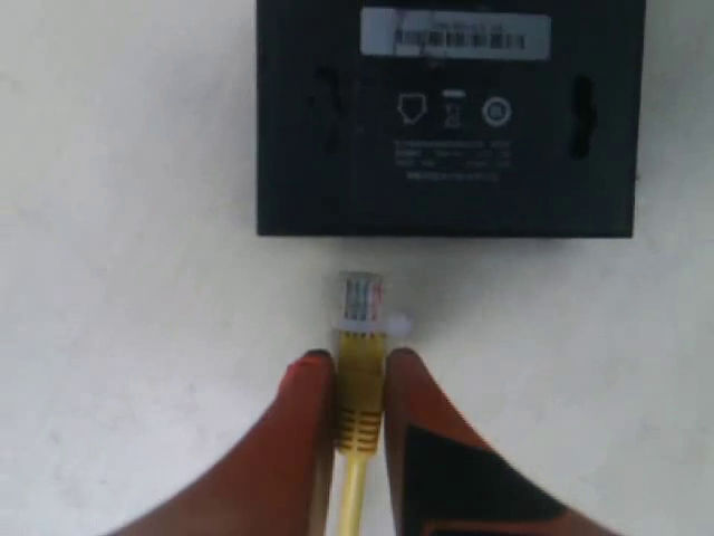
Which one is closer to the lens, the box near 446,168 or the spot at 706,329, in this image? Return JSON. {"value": "box near 446,168"}
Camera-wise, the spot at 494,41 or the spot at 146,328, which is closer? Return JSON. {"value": "spot at 494,41"}
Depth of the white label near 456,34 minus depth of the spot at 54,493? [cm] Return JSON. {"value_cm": -2}
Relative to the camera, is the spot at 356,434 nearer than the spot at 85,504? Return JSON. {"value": true}
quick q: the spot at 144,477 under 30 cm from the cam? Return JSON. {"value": true}
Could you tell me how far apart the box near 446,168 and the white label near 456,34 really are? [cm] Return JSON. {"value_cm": 3}
